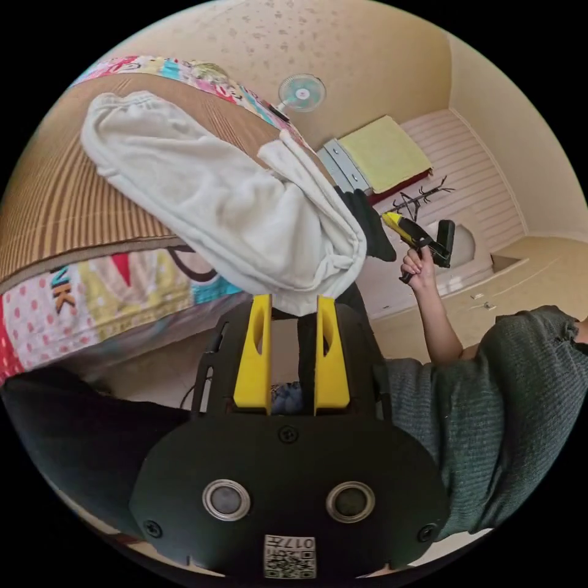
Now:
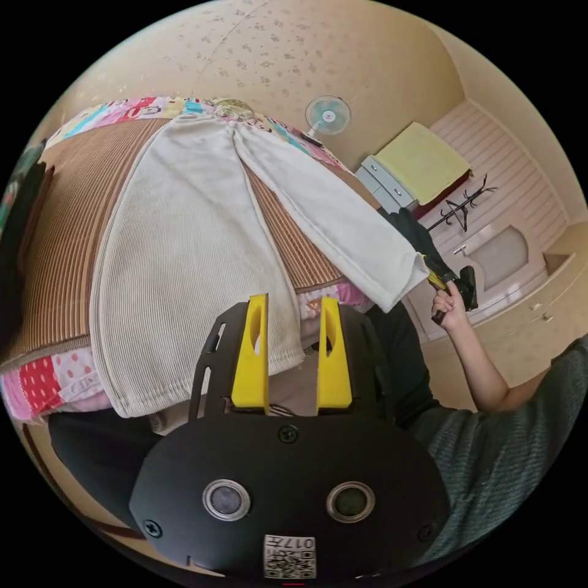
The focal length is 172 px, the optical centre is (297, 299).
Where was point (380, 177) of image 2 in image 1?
[339, 161]
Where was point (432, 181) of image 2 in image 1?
[390, 173]
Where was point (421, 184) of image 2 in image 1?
[379, 174]
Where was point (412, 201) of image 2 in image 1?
[367, 188]
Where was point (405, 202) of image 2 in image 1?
[360, 187]
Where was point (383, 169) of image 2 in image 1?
[344, 154]
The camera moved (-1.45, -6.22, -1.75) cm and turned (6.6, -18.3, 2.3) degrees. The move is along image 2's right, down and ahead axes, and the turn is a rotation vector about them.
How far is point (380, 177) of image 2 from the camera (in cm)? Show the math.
In image 1: (339, 161)
Lens distortion: too large to triangulate
Depth ≈ 177.7 cm
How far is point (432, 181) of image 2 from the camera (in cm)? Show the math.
In image 1: (390, 173)
Lens distortion: too large to triangulate
Depth ≈ 142.5 cm
